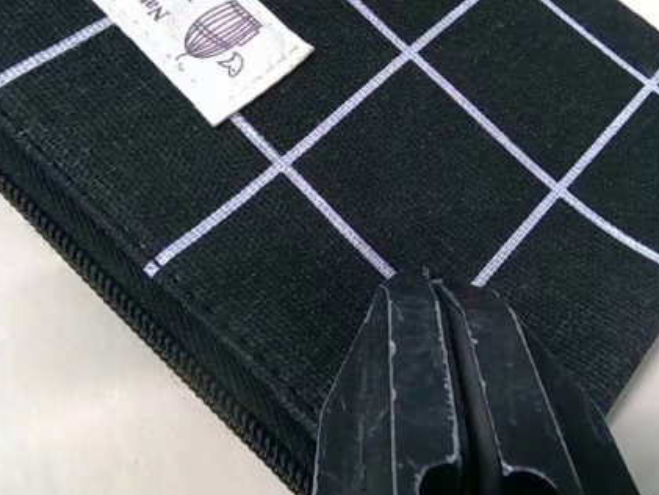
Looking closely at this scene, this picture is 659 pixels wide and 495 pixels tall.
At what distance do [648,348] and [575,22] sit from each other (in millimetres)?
73

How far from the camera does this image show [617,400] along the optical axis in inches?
4.17

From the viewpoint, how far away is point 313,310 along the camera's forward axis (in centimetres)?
10.0

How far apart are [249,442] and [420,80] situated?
7.4cm

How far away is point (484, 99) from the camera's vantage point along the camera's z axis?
12.1cm

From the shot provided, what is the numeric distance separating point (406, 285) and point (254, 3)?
6.8cm

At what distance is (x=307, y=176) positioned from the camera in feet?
0.36

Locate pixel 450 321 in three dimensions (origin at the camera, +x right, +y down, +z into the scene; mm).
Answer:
(16, 10, 81)

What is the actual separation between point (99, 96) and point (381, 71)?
5.2cm

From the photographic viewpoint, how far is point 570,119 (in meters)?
0.12

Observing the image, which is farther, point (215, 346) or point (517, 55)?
point (517, 55)

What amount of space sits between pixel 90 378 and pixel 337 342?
0.05 metres

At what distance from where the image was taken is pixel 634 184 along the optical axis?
0.389ft

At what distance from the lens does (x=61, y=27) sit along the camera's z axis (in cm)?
11.6

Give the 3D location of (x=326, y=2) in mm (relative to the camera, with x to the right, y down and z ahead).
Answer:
(-1, -50, 125)

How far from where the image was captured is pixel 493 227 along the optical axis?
111 mm

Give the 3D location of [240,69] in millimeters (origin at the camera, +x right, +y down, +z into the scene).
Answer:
(-16, -33, 116)

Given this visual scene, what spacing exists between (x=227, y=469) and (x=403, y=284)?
1.73 inches

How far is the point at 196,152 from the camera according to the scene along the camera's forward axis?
10.9cm

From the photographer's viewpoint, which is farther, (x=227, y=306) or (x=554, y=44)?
(x=554, y=44)
